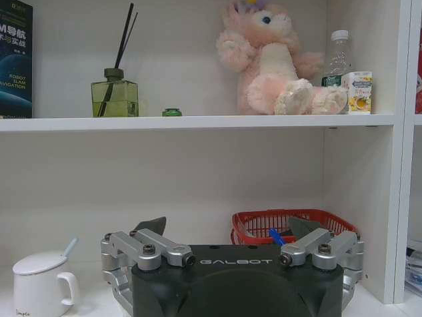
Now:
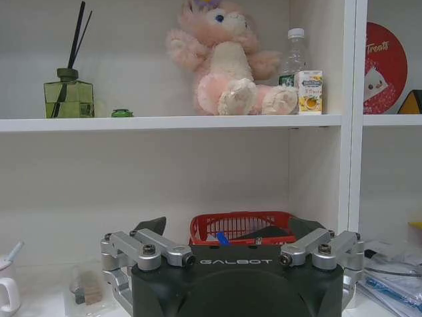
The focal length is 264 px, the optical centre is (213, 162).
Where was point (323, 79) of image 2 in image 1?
[373, 80]
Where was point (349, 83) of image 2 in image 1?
[402, 84]
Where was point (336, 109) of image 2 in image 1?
[385, 109]
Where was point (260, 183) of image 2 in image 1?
[296, 182]
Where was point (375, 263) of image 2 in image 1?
[417, 260]
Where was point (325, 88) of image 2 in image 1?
[373, 89]
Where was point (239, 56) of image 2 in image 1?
[286, 57]
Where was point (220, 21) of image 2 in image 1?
[267, 22]
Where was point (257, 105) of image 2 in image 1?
[308, 105]
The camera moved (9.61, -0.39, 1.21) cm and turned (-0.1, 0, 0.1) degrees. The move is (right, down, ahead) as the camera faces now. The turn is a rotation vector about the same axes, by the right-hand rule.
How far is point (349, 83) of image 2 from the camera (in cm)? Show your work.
In image 1: (402, 84)
Lens distortion: small
Corrected for the turn = (402, 84) rotated by (0.1, 0, -0.1) degrees = (402, 83)
Disparity in x = 402 - 349 = 53 px
Pixels from centre = 402 - 213 = 189 px
Depth = (focal length * move right - pixels from centre * move ahead) / disparity = (264 * 9.61 - 189 * 1.21) / 53 = (2537.04 - 228.69) / 53 = 2308.35 / 53 = 43.6 cm
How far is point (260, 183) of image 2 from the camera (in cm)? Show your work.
In image 1: (296, 182)
Lens distortion: small
Corrected for the turn = (296, 182) rotated by (0.1, 0, -0.1) degrees = (296, 181)
Disparity in x = 296 - 260 = 36 px
Pixels from centre = 296 - 213 = 83 px
Depth = (focal length * move right - pixels from centre * move ahead) / disparity = (264 * 9.61 - 83 * 1.21) / 36 = (2537.04 - 100.43) / 36 = 2436.61 / 36 = 67.7 cm
